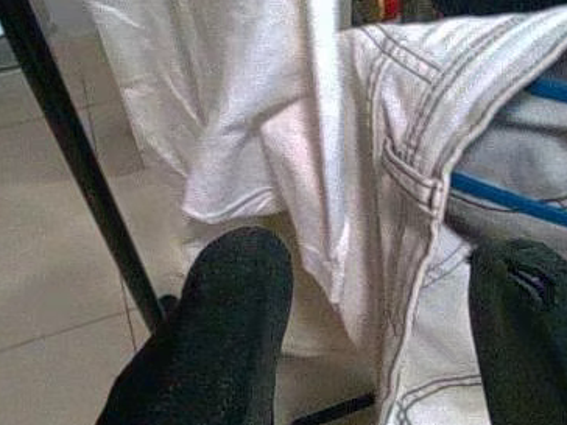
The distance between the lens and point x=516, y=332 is 3 inches.
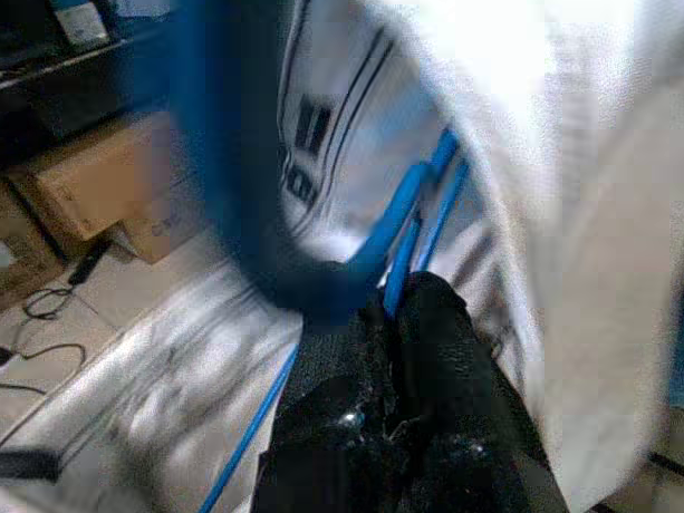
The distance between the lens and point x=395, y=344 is 3 inches.
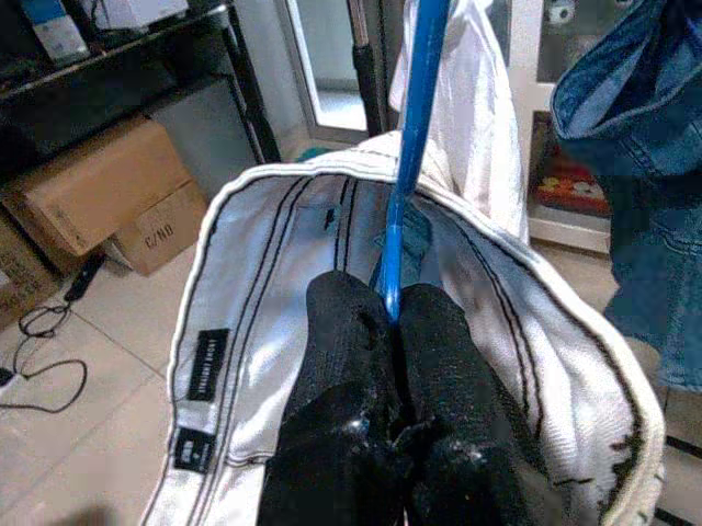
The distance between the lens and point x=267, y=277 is 6 inches.
